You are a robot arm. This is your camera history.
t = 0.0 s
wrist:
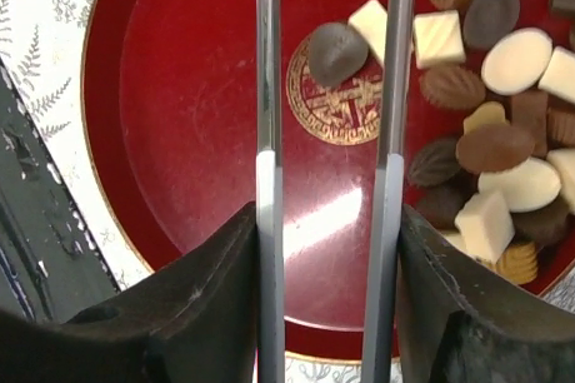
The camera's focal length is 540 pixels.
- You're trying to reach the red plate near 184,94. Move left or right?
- The red plate near 184,94 is positioned to the gripper's left.
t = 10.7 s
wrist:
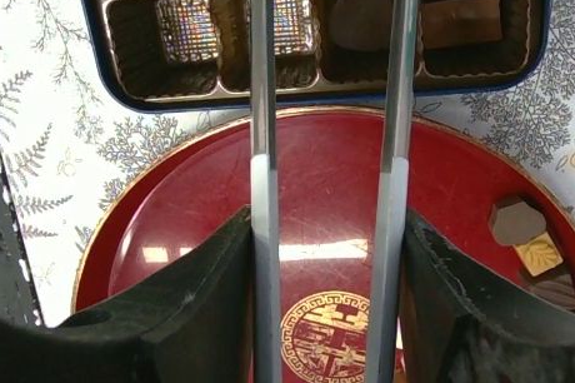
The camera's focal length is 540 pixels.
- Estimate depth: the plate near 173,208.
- From where the picture was taken, the plate near 173,208 is about 30.3 cm away.
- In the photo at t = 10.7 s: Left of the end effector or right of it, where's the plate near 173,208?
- To center on the plate near 173,208, the arm must translate left.
